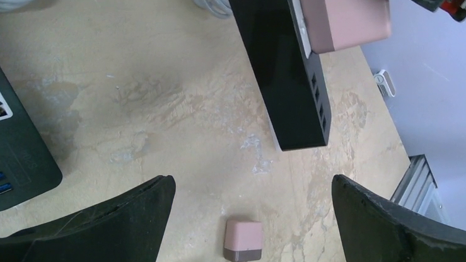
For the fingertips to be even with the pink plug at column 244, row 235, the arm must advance 2 inches.
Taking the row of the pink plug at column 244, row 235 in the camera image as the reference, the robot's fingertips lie above it.
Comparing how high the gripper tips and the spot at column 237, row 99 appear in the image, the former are lower.
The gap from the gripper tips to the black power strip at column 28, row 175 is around 7 inches.
